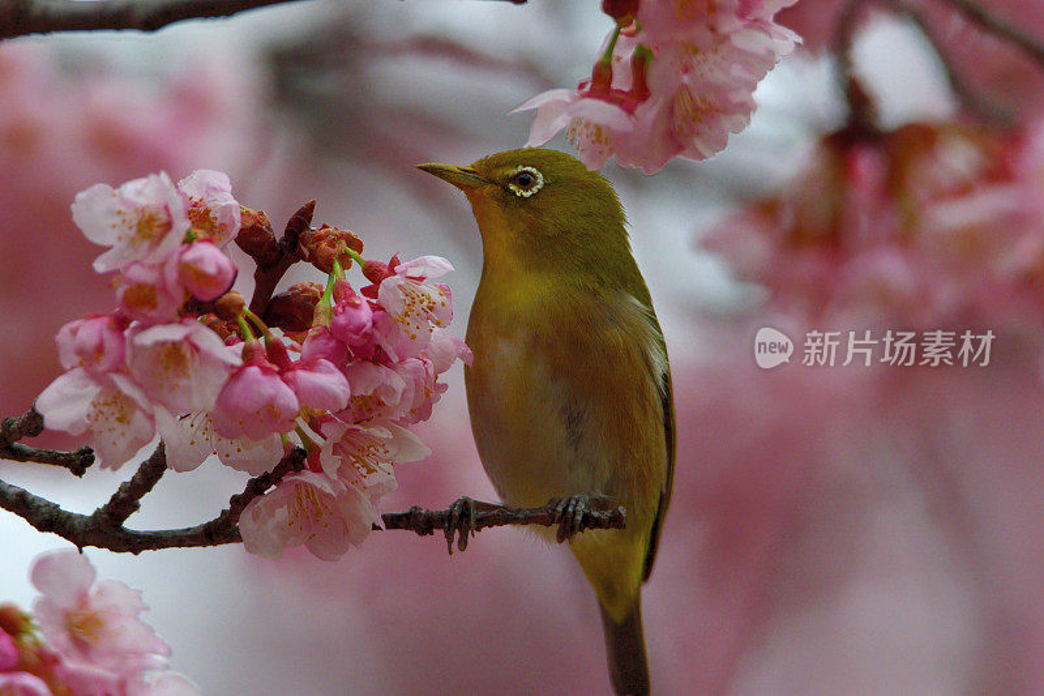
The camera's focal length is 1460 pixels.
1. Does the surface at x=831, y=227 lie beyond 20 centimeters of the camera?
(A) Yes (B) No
A
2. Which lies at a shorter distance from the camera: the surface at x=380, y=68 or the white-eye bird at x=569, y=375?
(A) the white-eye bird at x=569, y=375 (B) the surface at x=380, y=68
A
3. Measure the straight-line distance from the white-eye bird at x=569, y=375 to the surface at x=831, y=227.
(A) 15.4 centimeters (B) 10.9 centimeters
B
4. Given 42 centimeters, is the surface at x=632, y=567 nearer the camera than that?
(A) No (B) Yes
B
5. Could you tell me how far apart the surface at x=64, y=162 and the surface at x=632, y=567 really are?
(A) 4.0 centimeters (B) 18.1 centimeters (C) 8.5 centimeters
B
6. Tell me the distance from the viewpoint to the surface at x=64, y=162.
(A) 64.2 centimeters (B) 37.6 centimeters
B
